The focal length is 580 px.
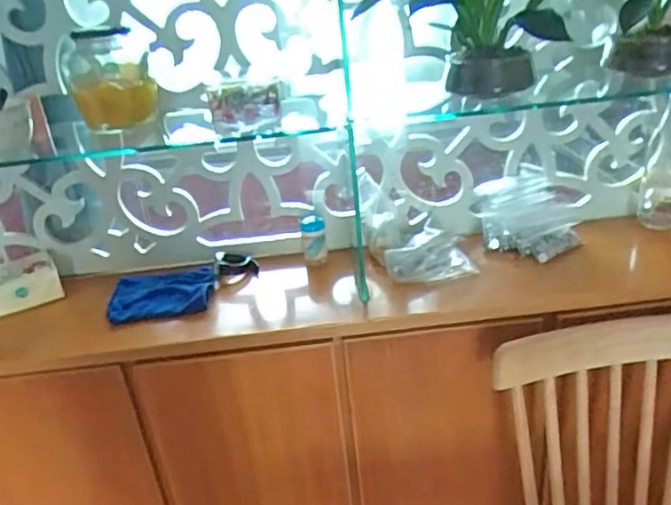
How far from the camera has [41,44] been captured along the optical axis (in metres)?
0.959

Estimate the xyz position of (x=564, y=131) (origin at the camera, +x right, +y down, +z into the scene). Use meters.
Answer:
(0.407, -0.215, 1.020)

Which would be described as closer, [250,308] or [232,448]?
[232,448]

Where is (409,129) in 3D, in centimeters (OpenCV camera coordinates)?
(14.0, -23.2, 108.7)

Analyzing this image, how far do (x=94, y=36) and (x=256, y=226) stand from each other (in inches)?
17.49

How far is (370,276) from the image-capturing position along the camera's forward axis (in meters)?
1.080

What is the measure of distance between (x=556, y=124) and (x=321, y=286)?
51.9 cm

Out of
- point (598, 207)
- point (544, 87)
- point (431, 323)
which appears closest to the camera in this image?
point (431, 323)

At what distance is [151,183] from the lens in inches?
42.47

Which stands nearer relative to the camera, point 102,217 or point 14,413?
point 14,413

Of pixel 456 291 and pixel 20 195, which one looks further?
pixel 20 195

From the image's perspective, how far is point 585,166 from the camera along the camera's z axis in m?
1.069

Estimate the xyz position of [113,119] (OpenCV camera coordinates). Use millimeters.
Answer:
(-389, -232, 1006)

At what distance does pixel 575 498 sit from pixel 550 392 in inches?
8.15

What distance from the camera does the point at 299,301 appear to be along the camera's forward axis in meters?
1.137

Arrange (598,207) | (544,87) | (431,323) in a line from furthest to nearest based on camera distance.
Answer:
(598,207), (544,87), (431,323)

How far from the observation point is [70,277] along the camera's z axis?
3.611 feet

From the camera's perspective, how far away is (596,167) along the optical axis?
3.499ft

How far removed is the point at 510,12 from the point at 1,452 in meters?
1.059

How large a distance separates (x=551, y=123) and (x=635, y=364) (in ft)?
1.402

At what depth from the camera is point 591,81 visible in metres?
0.981

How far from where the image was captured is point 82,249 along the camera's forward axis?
1116 mm

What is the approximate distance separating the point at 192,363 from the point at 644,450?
72.9cm
